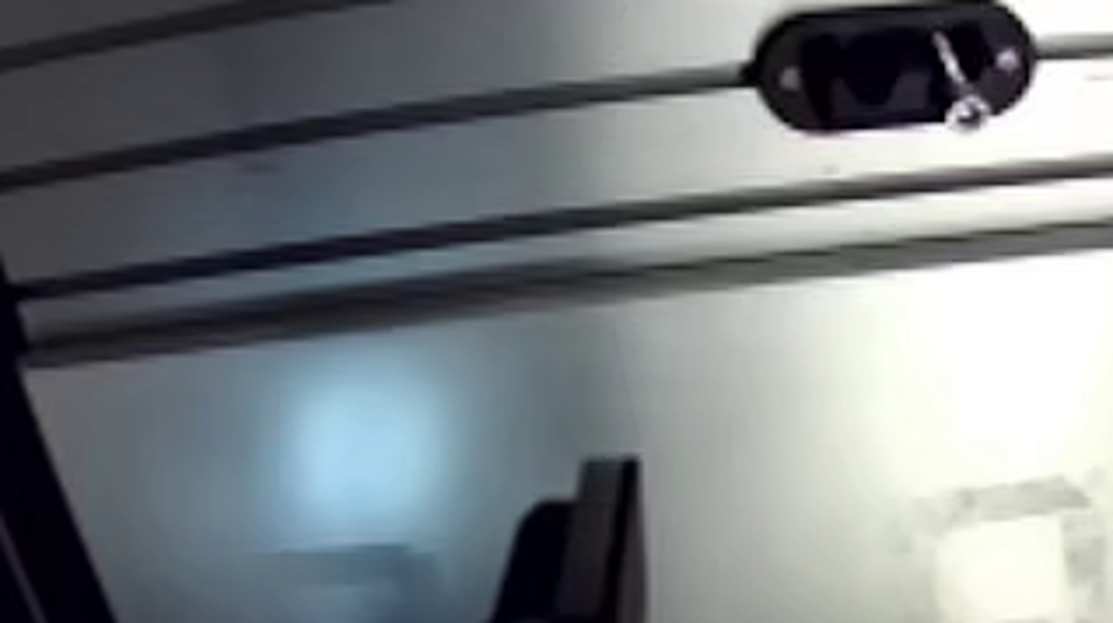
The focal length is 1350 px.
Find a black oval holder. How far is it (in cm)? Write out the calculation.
Position in the image: (894, 68)
Opposite edges: (743, 74), (1037, 59)
Size in the image = sqrt((1037 - 743)^2 + (74 - 59)^2) = 294 px
Real size ≈ 10.9 cm
Depth = focal length * real size / size in the image = 1350 * 10.9 / 294 = 50.1 cm
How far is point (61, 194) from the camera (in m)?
0.496
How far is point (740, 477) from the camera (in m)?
0.566
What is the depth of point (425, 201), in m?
0.509
